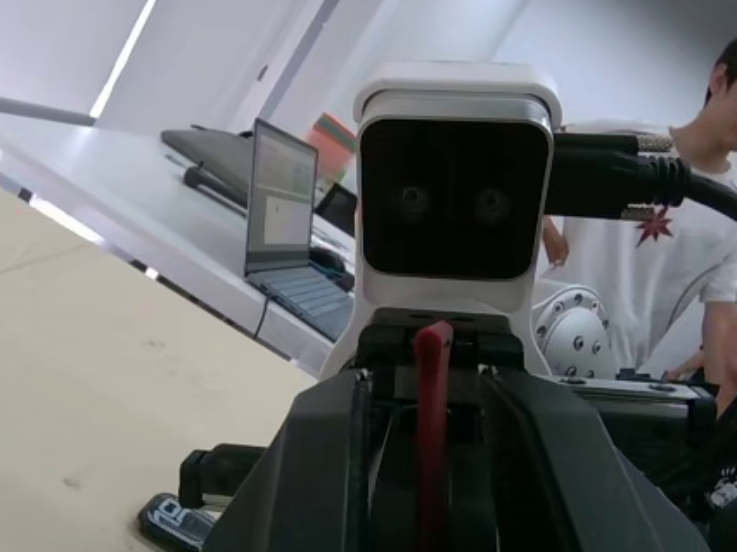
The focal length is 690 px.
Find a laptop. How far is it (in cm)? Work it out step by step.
Position in the image: (281, 272)
Opposite edges: (258, 120), (307, 322)
Size in the image = sqrt((307 - 258)**2 + (322 - 120)**2) = 208 px
Physical size ~ 31.0 cm
Distance from the camera = focal length * physical size / size in the image = 690 * 31.0 / 208 = 102.8 cm
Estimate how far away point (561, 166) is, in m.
0.166
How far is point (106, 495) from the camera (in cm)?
35.9
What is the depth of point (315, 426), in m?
0.075
